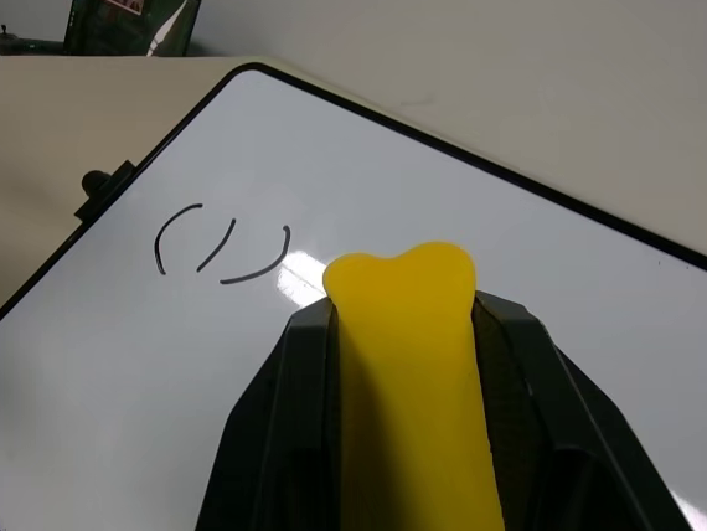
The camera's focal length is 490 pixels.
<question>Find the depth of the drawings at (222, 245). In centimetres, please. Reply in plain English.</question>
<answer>Along the camera's viewing axis, the drawings at (222, 245) is 19.1 cm out.</answer>
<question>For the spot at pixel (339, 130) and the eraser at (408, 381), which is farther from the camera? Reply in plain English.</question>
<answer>Comparing the eraser at (408, 381) and the spot at pixel (339, 130), the more distant object is the spot at pixel (339, 130).</answer>
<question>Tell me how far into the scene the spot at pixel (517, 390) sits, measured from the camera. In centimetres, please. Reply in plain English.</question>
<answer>Relative to the camera, the spot at pixel (517, 390) sits at a depth of 7.0 cm.</answer>
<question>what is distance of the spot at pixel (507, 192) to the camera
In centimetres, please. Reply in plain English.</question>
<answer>From the viewpoint of this photo, the spot at pixel (507, 192) is 16.6 cm away.</answer>
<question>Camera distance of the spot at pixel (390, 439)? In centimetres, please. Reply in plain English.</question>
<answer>The estimated depth of the spot at pixel (390, 439) from the camera is 8.6 cm.</answer>
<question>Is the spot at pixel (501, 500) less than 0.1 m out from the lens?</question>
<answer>yep</answer>
